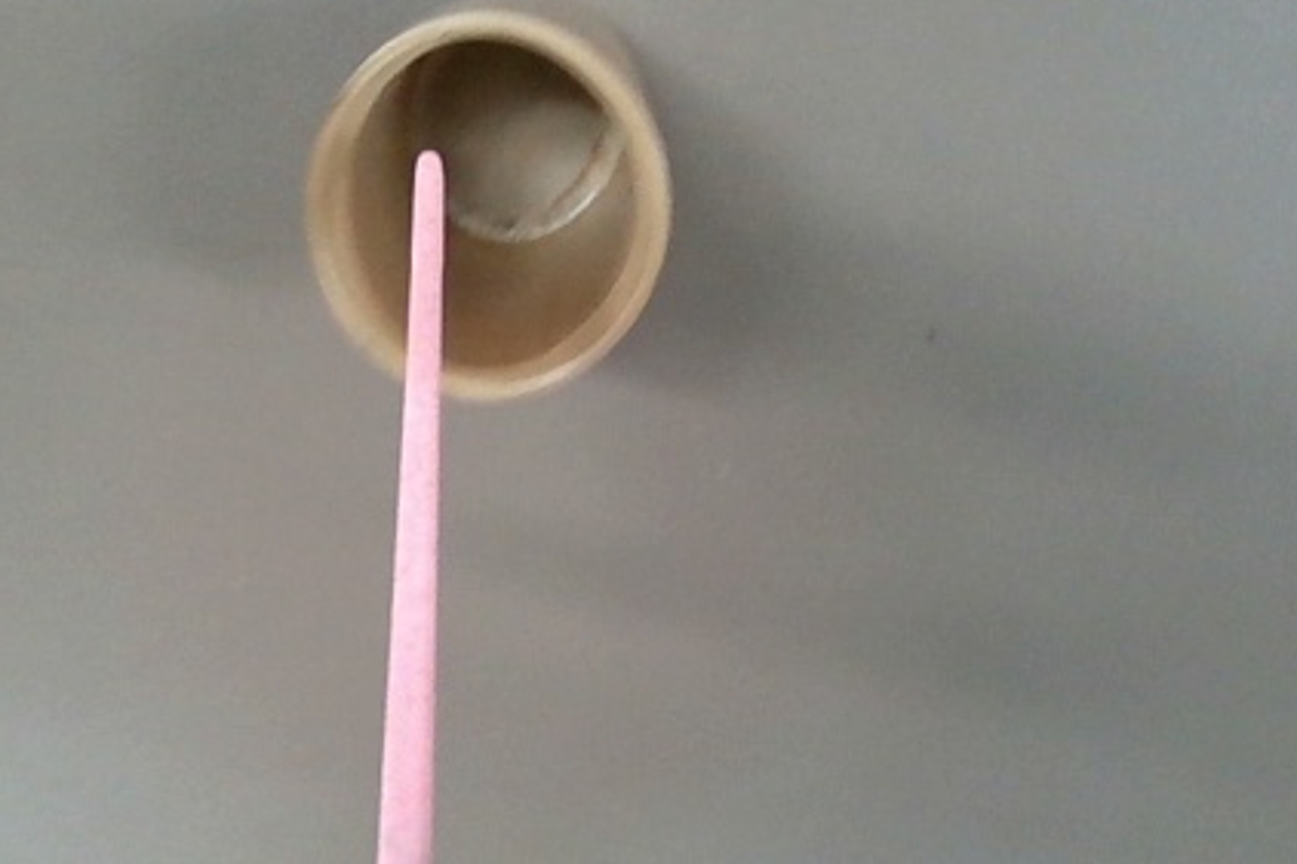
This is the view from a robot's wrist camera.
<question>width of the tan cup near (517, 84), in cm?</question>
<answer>For the tan cup near (517, 84), the width is 7.8 cm.</answer>
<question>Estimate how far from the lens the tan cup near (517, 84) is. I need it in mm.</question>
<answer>Seen from the camera, the tan cup near (517, 84) lies at a depth of 350 mm.</answer>
